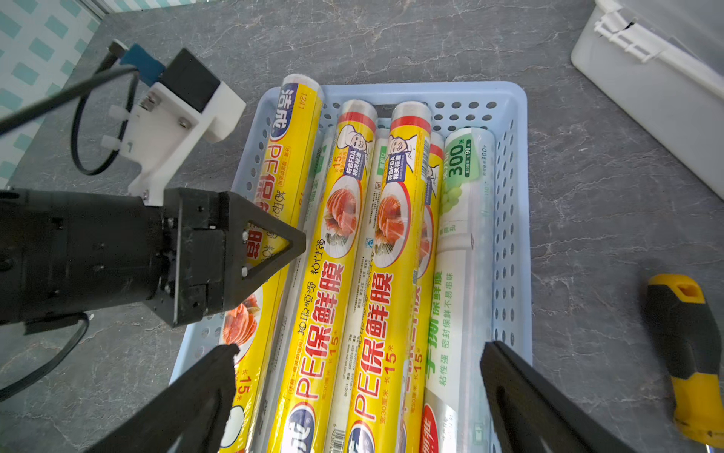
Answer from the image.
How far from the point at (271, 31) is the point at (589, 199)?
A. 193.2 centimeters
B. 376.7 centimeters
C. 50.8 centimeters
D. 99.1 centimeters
C.

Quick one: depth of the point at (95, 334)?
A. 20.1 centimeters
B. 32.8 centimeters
B.

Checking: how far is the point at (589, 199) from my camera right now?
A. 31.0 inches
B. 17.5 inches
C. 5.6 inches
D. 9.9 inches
D.

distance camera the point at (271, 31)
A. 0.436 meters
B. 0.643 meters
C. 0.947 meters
A.

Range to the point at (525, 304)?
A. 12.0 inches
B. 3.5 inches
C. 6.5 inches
C.

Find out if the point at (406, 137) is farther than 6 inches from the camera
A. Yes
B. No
A.

